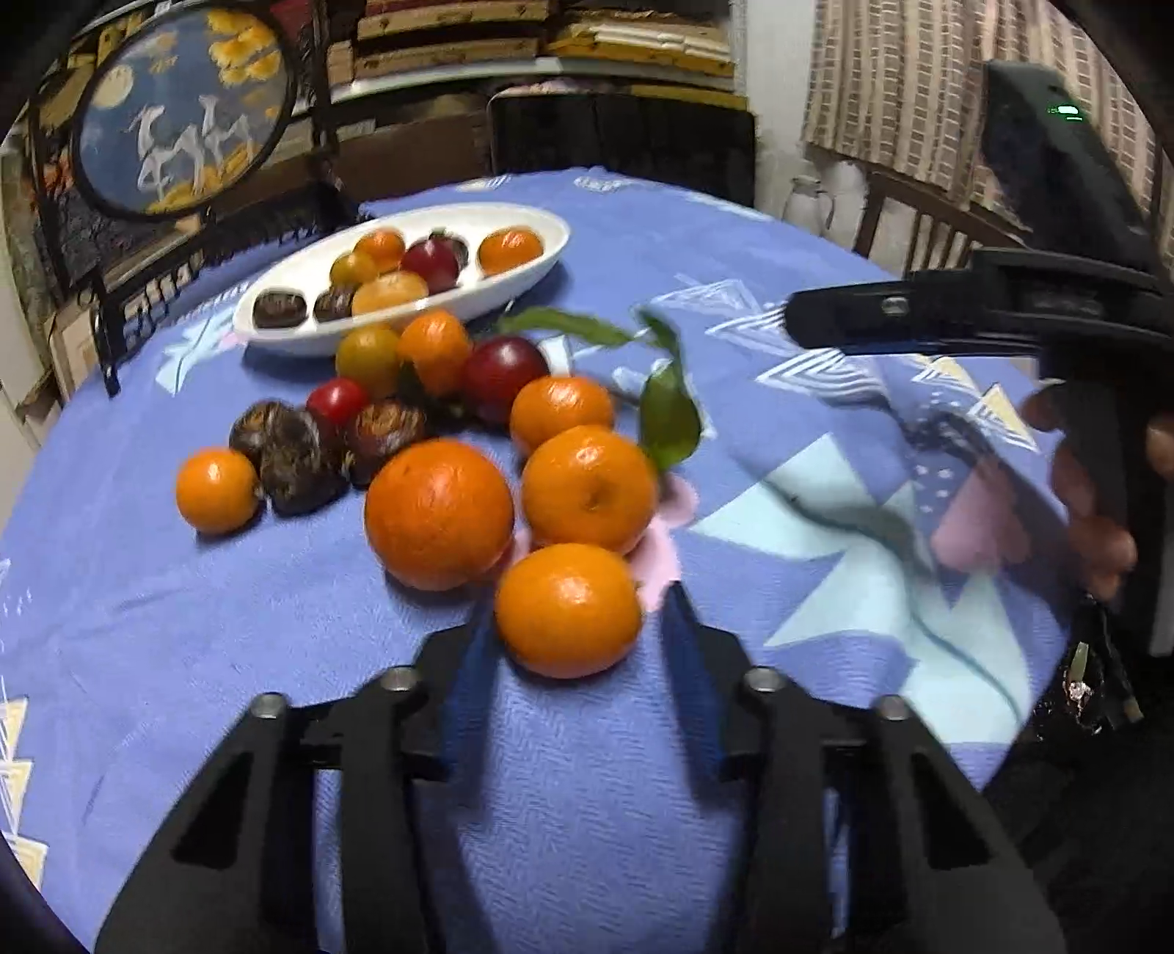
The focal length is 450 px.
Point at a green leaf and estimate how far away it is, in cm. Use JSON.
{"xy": [588, 329], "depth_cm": 18.2}
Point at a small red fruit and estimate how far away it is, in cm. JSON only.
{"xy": [499, 365], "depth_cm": 17.2}
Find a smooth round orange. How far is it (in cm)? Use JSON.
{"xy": [438, 514], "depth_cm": 11.6}
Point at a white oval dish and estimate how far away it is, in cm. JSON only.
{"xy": [303, 273], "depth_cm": 30.9}
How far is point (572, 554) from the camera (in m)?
0.11
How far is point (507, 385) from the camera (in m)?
0.17
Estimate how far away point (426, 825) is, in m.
0.09
